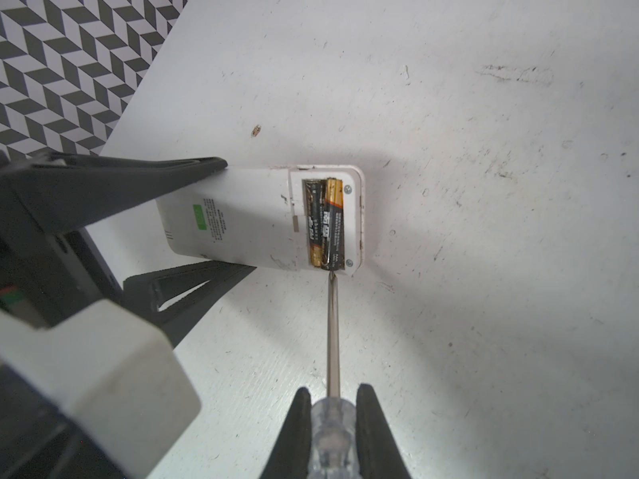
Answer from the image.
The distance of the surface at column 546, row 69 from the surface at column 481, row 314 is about 0.13 metres.
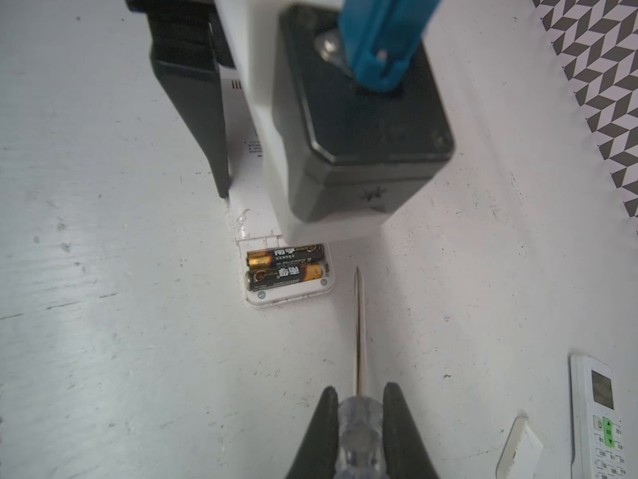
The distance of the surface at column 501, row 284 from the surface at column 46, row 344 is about 0.32 metres.
